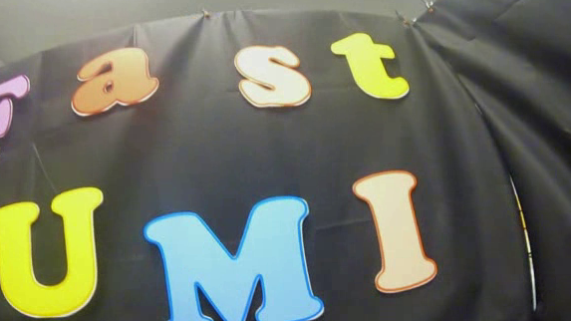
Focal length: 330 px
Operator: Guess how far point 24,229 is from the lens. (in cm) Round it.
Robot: Approximately 52 centimetres.
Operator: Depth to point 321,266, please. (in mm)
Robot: Depth: 616 millimetres.
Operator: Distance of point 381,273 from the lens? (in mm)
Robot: Somewhere near 629 millimetres.
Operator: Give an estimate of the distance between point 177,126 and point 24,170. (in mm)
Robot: That's roughly 406 millimetres.
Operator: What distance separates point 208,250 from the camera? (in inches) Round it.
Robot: 23 inches from the camera.
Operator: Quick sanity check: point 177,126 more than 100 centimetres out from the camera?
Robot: No.
